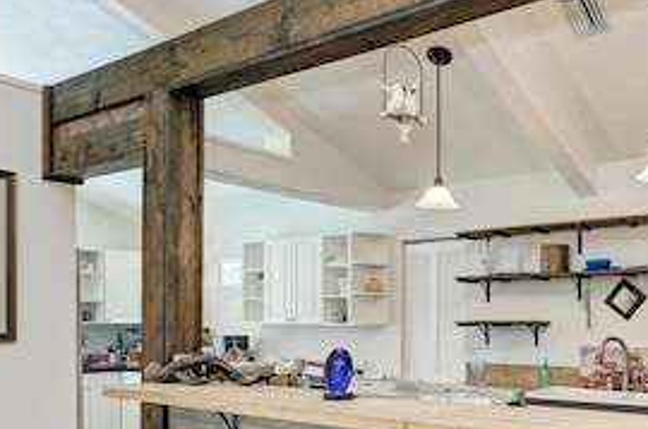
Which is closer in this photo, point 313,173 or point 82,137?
point 82,137

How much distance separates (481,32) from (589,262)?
6.31 feet

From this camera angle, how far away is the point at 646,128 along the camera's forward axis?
428cm

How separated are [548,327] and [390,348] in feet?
5.09

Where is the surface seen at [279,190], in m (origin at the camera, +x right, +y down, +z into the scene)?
(-0.28, -0.15, 5.23)

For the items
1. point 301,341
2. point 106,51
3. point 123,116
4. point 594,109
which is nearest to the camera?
point 123,116

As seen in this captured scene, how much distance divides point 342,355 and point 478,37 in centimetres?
197

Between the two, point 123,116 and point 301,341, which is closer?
point 123,116

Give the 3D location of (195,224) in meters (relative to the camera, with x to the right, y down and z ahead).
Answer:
(-0.50, 0.06, 3.01)

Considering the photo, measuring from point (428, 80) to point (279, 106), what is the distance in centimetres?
116

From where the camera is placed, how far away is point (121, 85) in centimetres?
333

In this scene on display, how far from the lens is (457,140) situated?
4.98m

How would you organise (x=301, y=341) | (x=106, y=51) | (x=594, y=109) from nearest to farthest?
(x=594, y=109) < (x=106, y=51) < (x=301, y=341)

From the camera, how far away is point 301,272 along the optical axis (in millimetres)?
6308

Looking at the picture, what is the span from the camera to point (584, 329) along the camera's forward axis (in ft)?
15.4

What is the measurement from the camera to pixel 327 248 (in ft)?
19.9

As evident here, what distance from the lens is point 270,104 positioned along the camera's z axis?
5.11 m

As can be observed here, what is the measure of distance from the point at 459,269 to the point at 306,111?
1732 millimetres

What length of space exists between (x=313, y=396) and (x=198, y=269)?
3.01 ft

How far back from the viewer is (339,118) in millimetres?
5177

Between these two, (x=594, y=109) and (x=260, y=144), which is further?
(x=260, y=144)

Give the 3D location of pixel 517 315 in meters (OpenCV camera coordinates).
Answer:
(1.48, 0.77, 5.13)

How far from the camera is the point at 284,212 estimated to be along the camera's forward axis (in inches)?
272
